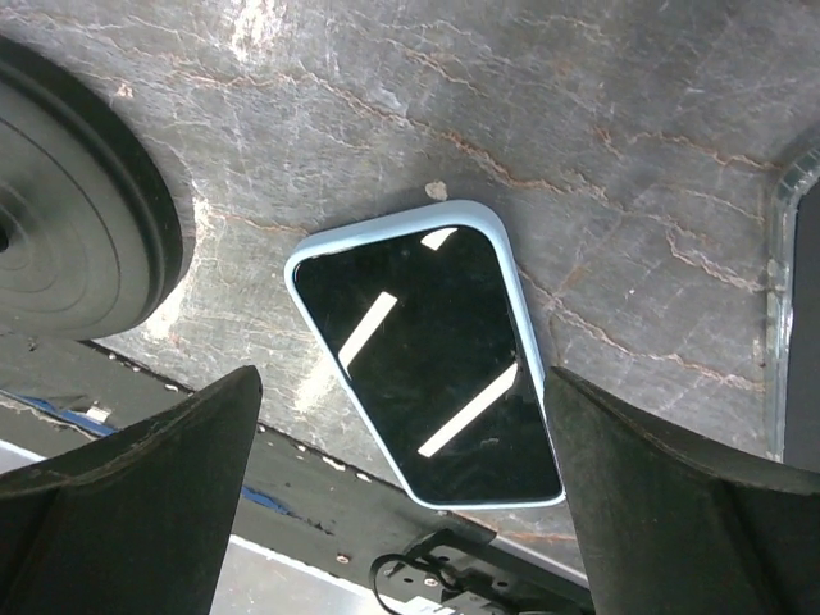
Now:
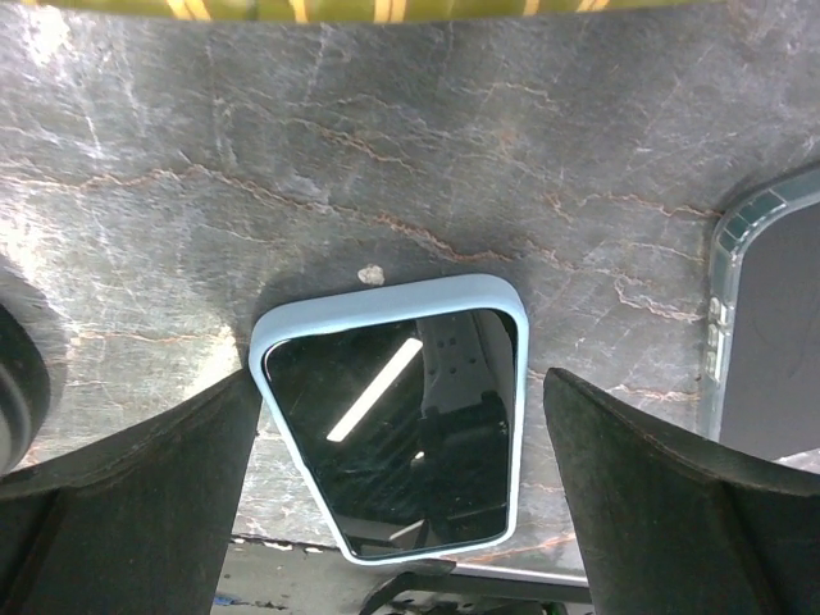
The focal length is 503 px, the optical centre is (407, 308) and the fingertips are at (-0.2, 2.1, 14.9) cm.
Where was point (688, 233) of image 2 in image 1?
[745, 187]
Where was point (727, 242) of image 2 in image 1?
[782, 194]
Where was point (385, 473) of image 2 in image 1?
[421, 402]
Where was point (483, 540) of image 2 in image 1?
[535, 499]
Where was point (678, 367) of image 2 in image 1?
[739, 344]
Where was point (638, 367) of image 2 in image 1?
[693, 336]
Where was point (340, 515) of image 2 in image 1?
[390, 443]
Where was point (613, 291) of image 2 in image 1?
[664, 241]
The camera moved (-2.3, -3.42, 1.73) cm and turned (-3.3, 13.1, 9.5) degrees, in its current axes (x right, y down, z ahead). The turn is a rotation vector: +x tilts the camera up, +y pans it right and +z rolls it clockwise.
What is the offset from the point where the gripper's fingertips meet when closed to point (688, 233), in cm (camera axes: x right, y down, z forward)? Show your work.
Same point in image 1: (745, 187)
Lens distortion: small
Corrected for the turn = (745, 187) rotated by (3.3, -13.1, -9.5) degrees = (579, 130)
Parallax in x = 579 − 688 = -109 px
Pixels from centre = 579 − 407 = 172 px
Depth = (focal length × move right − pixels from centre × move ahead) ÷ parallax = (503 × (-2.3) − 172 × 1.73) ÷ (-109) = (-1156.9 − 297.56) ÷ (-109) = -1454.46 ÷ (-109) = 13.3 cm
Right of the camera = (x − centre x) × depth ÷ focal length = (688 − 407) × 13.3 ÷ 503 = 7.4 cm
Down from the camera = (y − centre y) × depth ÷ focal length = (233 − 308) × 13.3 ÷ 503 = -2.0 cm
Offset = (right, down, depth) − fingertips = (7.4, -2.0, 13.3) − (-0.2, 2.1, 14.9) = (7.6, -4.1, -1.6) cm
Is that point where the fingertips would close? no
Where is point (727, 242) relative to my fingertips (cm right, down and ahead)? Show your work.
Same point in image 1: (782, 194)
Lens distortion: small
Corrected for the turn = (782, 194) rotated by (3.3, -13.1, -9.5) degrees = (609, 134)
Parallax in x = 609 − 727 = -118 px
Pixels from centre = 609 − 407 = 202 px
Depth = (focal length × move right − pixels from centre × move ahead) ÷ parallax = (503 × (-2.3) − 202 × 1.73) ÷ (-118) = (-1156.9 − 349.46) ÷ (-118) = -1506.36 ÷ (-118) = 12.8 cm
Right of the camera = (x − centre x) × depth ÷ focal length = (727 − 407) × 12.8 ÷ 503 = 8.1 cm
Down from the camera = (y − centre y) × depth ÷ focal length = (242 − 308) × 12.8 ÷ 503 = -1.7 cm
Offset = (right, down, depth) − fingertips = (8.1, -1.7, 12.8) − (-0.2, 2.1, 14.9) = (8.3, -3.8, -2.1) cm
Is that point where the fingertips would close? no
